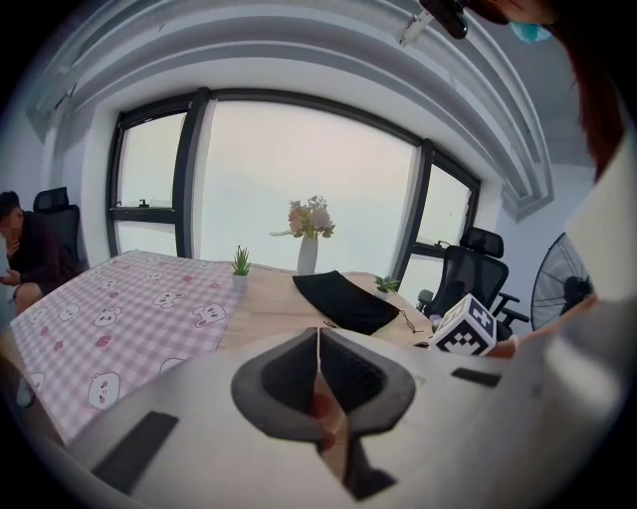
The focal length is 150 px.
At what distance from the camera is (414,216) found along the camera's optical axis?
1.051 meters

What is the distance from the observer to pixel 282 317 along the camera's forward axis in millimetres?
385

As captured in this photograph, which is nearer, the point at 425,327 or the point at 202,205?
the point at 425,327

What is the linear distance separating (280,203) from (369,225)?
2.207 feet

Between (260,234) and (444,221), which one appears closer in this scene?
(260,234)

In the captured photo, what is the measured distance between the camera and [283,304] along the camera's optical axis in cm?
44.1

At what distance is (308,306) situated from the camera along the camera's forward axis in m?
0.452

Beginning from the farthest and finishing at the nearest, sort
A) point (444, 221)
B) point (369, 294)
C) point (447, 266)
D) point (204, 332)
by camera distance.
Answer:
point (444, 221)
point (447, 266)
point (369, 294)
point (204, 332)

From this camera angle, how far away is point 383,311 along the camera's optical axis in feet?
1.499

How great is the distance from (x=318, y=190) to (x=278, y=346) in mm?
1017

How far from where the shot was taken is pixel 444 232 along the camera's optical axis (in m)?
1.236

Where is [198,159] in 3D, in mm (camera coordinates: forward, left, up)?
(754, 810, 641)

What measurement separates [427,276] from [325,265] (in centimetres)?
107.7

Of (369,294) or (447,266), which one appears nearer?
(369,294)

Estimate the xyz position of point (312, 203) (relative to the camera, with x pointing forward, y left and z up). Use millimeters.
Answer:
(528, 24, 185)

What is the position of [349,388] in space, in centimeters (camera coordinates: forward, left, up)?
(7.1, -1.8, -8.0)

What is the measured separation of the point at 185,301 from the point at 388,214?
129.0cm

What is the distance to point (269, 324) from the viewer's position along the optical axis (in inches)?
13.84

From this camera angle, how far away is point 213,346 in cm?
24.7

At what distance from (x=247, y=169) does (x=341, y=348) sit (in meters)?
1.097

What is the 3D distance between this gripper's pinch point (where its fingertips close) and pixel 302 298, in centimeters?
39.8

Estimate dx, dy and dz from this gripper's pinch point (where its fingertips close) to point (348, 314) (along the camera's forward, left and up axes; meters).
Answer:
(0.316, -0.082, -0.127)

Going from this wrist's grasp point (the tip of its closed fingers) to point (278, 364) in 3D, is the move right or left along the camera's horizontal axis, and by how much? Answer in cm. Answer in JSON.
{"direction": "left", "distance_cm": 2.9}

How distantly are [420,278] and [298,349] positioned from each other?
161.2 cm

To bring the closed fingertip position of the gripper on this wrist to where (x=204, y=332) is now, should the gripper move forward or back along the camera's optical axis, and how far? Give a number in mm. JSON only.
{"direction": "forward", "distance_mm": 161}

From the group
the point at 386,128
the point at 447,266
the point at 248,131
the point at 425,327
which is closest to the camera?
the point at 425,327

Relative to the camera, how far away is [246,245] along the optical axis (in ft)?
3.284
